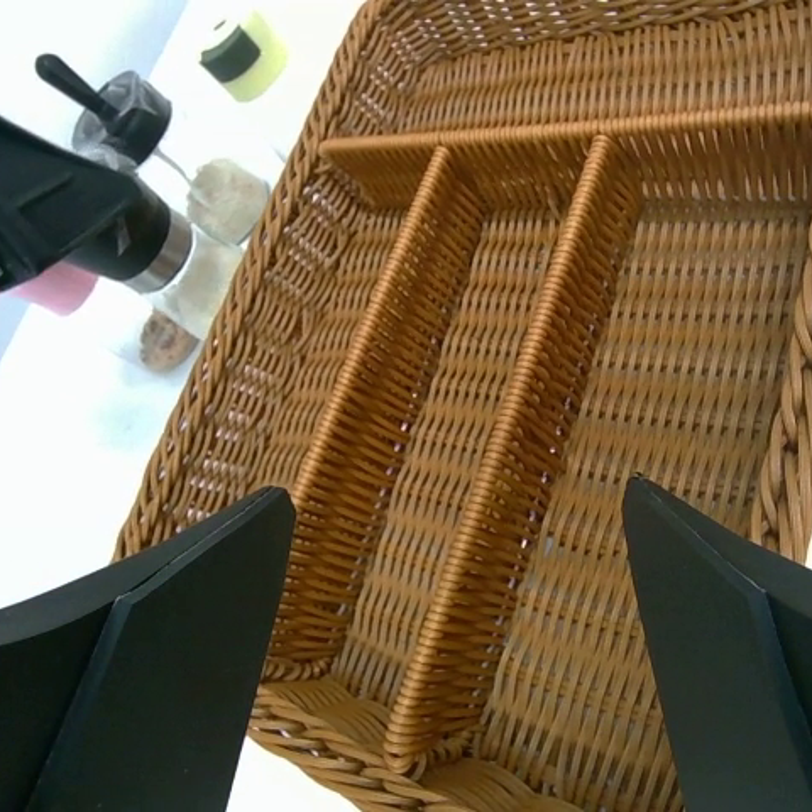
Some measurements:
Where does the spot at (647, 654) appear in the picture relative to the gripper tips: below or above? below
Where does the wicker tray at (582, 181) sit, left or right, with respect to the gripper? right
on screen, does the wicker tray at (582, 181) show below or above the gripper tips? above
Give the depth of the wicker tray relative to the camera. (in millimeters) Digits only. 268
